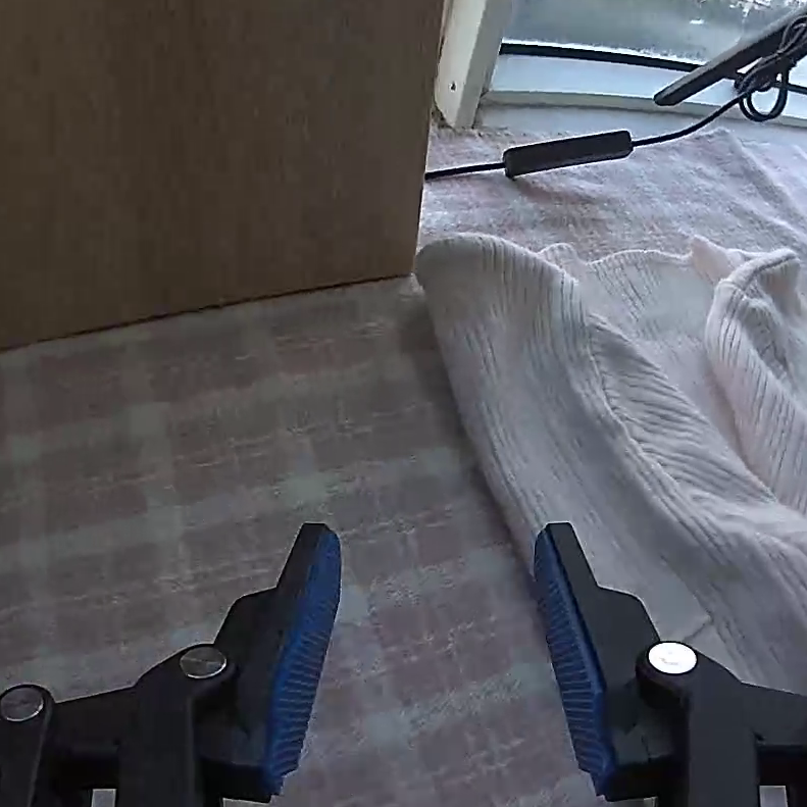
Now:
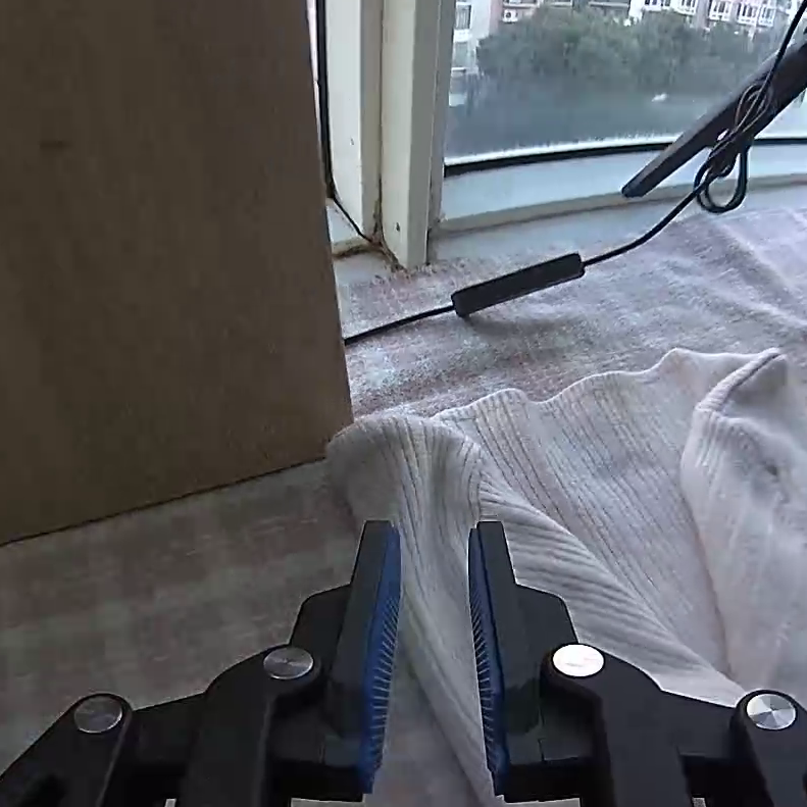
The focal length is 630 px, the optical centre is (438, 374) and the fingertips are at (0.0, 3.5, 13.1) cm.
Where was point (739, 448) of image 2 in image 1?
[756, 331]
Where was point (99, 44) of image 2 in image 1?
out of view
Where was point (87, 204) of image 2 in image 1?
out of view
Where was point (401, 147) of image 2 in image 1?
[470, 17]
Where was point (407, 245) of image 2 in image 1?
[459, 105]
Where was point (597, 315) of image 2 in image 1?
[633, 199]
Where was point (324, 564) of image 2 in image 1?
[385, 377]
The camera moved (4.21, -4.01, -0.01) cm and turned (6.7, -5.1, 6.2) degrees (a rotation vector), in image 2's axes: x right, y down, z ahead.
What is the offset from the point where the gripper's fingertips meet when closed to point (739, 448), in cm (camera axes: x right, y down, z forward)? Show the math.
Match in image 1: (756, 331)
Lens distortion: too large to triangulate
Depth by eye ≈ 25.8 cm
Right of the camera ≈ 13.5 cm
Down from the camera ≈ 3.3 cm
Offset = (right, down, depth) - fingertips = (13.5, 3.3, 25.8) - (0.0, 3.5, 13.1) = (13.5, -0.2, 12.7) cm
Between the fingers? no
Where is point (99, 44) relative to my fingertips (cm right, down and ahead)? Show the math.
Match in image 1: out of view, so can't triangulate
Depth by eye ≈ 13.6 cm
Right of the camera ≈ -9.3 cm
Down from the camera ≈ -9.0 cm
Offset = (right, down, depth) - fingertips = (-9.3, -9.0, 13.6) - (0.0, 3.5, 13.1) = (-9.3, -12.5, 0.5) cm
Between the fingers? no
